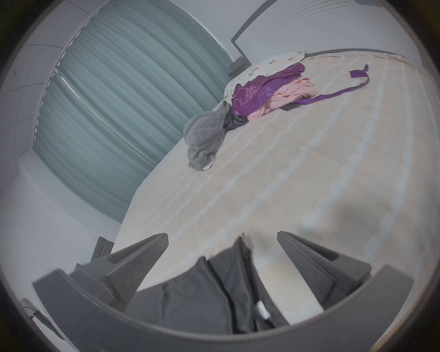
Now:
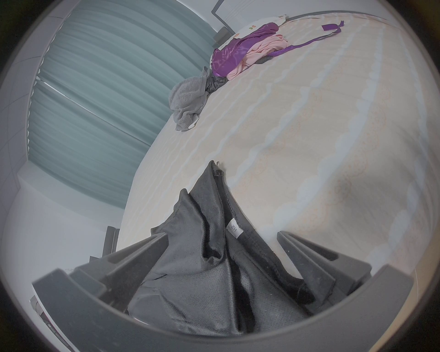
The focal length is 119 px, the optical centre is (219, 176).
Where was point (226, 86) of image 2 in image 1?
[246, 127]
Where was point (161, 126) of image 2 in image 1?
[168, 148]
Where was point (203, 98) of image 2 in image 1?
[220, 136]
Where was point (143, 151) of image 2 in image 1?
[147, 170]
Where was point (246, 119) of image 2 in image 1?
[278, 189]
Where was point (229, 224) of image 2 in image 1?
[256, 305]
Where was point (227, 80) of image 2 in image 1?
[248, 120]
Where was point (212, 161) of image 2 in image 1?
[240, 238]
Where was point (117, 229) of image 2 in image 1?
[110, 243]
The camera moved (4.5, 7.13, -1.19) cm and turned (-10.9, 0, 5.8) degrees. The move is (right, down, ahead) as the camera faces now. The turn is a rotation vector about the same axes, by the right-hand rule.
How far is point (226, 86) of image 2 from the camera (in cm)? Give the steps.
In image 1: (246, 127)
Lens distortion: too large to triangulate
Estimated depth ≈ 33.4 cm
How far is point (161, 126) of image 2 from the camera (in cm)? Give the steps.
In image 1: (168, 148)
Lens distortion: too large to triangulate
Estimated depth ≈ 140.2 cm
